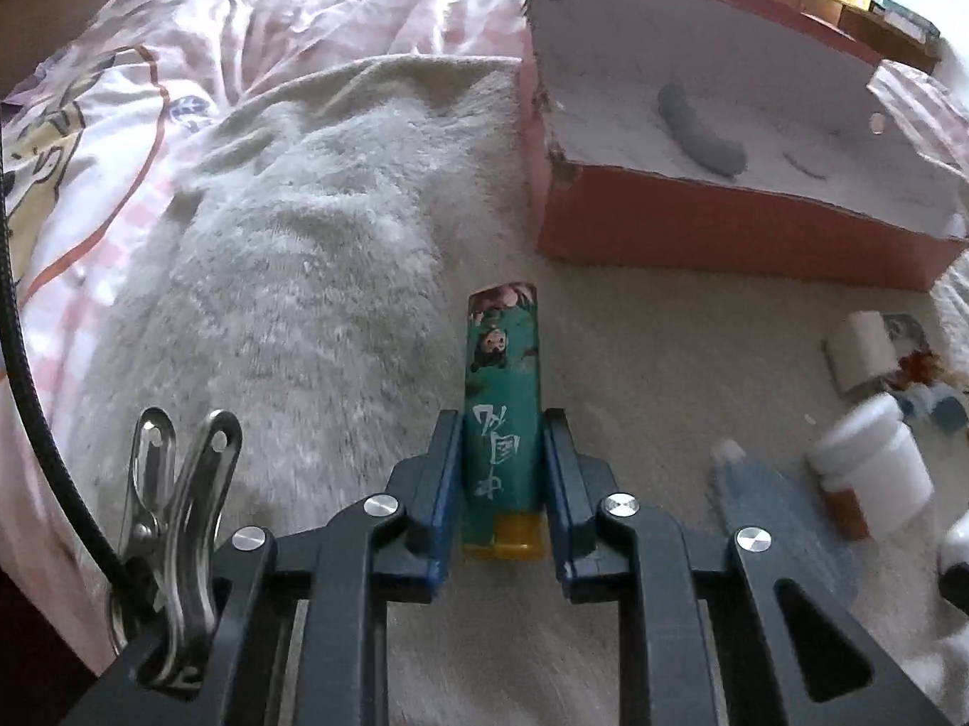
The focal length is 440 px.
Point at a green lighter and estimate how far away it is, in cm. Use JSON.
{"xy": [502, 402], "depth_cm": 11.4}
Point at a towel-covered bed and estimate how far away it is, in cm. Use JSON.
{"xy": [305, 231], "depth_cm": 15.1}
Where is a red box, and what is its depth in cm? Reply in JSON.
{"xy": [731, 231], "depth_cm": 15.1}
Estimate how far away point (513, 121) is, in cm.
22.0
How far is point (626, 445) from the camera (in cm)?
13.4
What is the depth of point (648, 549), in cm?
6.6
